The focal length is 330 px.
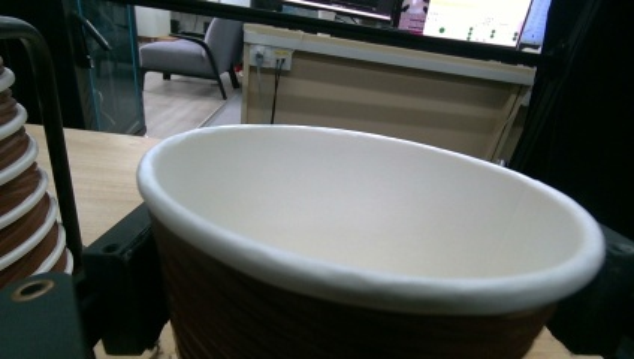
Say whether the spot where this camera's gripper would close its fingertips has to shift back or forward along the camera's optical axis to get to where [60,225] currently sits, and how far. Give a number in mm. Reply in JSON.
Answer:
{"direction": "forward", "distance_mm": 39}

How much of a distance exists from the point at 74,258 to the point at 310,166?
0.425ft

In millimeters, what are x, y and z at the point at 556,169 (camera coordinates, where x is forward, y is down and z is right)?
(1093, -31, 816)

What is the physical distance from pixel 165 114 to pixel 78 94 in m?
1.283

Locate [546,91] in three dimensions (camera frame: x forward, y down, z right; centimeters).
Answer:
(106.1, -28.7, 75.8)

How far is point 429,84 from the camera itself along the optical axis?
1400 millimetres

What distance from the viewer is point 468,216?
0.104m

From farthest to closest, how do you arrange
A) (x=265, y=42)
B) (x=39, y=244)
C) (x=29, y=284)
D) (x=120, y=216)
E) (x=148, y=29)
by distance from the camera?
(x=148, y=29), (x=265, y=42), (x=120, y=216), (x=39, y=244), (x=29, y=284)

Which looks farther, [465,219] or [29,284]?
[465,219]

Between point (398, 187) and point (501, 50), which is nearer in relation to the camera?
point (398, 187)

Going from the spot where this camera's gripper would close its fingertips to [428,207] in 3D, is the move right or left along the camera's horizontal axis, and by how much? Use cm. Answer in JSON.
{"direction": "right", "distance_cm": 3.3}

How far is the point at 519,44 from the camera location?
1.622 meters

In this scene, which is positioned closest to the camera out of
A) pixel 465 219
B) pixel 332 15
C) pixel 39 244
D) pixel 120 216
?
pixel 465 219

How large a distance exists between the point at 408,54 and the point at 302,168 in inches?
53.16

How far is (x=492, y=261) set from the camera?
0.091m

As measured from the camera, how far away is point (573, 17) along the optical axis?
0.962 m

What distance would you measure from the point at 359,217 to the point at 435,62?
1.389 meters

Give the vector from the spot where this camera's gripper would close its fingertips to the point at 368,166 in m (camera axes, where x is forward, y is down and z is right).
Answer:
(0.027, -0.012, 0.014)

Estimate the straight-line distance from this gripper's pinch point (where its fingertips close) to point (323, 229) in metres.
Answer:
0.028

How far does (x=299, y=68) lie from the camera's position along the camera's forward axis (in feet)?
4.412

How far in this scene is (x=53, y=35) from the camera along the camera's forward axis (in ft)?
3.624

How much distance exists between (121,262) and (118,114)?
1.879 meters

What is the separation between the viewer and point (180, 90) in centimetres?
314.2

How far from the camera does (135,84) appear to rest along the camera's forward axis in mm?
1797

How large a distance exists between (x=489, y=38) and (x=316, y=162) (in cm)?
187.3

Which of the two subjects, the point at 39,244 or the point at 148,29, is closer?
the point at 39,244

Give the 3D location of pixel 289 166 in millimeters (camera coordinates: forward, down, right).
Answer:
(132, -5, -11)
